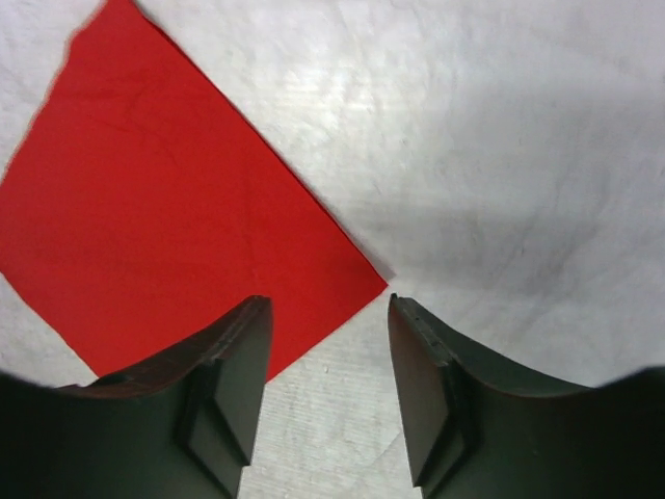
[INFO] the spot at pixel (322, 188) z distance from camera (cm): 20
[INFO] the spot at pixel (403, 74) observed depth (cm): 17
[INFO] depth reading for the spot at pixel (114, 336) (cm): 26
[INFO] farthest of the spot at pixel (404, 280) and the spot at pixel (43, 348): spot at pixel (43, 348)
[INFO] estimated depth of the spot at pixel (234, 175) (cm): 20
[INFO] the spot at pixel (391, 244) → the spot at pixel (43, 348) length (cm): 26
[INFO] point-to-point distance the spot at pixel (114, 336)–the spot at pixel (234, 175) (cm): 14
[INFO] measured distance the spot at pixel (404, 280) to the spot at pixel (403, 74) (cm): 9
